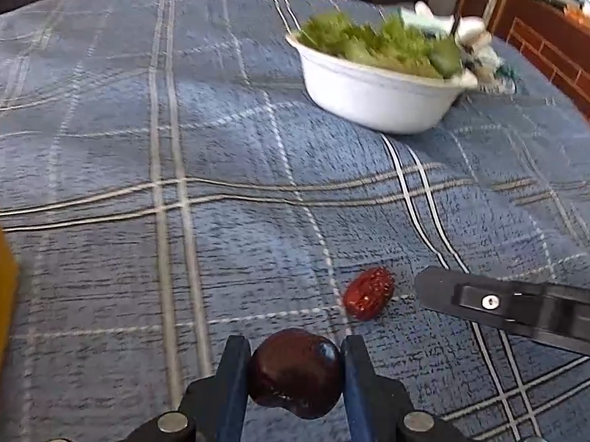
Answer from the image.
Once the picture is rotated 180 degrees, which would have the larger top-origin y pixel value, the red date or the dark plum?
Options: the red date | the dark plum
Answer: the red date
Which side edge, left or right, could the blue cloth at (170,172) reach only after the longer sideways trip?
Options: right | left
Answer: right
